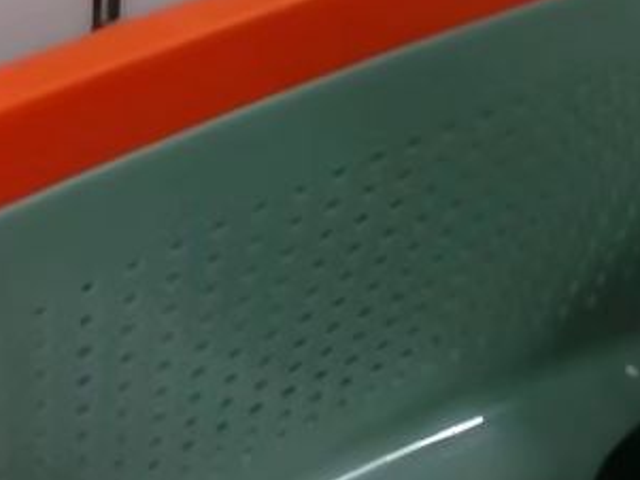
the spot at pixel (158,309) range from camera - 26.3 centimetres
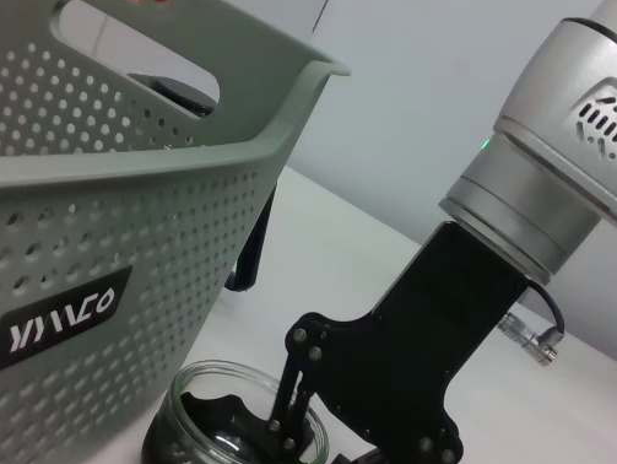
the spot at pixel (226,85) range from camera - 39.1 centimetres
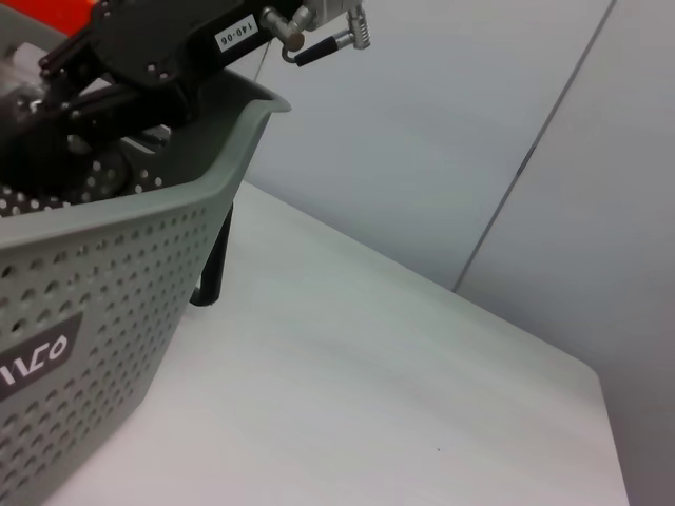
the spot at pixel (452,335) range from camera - 70.0 centimetres
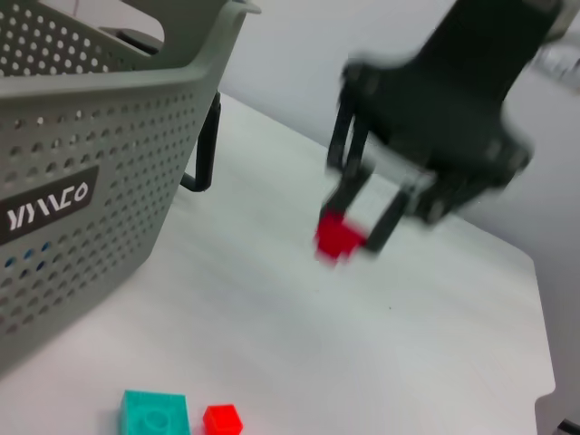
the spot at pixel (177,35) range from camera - 37.5 centimetres
